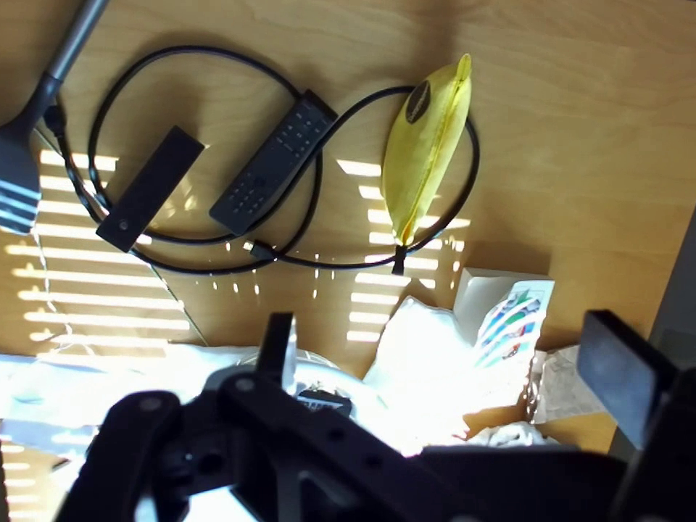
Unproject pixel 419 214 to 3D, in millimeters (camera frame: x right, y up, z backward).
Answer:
(82, 54, -612)

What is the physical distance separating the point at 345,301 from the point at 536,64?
0.369m

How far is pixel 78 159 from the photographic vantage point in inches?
22.87

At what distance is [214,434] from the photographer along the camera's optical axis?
110mm

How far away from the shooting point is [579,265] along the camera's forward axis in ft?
2.426

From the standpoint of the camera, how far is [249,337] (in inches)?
27.19

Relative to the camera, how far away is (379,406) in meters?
0.603

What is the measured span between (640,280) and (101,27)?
755mm

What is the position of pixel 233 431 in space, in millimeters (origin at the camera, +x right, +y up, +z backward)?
(-24, -36, -110)

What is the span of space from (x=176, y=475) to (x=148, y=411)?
0.057 feet

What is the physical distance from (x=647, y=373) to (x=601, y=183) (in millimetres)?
642

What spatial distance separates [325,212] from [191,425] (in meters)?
0.547

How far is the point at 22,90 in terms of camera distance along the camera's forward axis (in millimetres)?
548

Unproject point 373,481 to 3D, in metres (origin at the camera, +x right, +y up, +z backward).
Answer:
(0.004, -0.033, -0.080)

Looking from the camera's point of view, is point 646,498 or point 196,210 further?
point 196,210

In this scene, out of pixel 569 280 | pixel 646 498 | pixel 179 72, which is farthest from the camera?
pixel 569 280

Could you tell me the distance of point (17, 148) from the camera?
0.527 metres

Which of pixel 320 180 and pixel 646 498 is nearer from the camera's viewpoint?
pixel 646 498

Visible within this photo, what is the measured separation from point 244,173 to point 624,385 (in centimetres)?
50.9

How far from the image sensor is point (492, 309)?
27.32 inches

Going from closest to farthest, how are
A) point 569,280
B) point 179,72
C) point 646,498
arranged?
point 646,498 → point 179,72 → point 569,280

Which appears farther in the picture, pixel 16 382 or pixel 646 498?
pixel 16 382

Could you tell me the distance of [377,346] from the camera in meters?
0.728
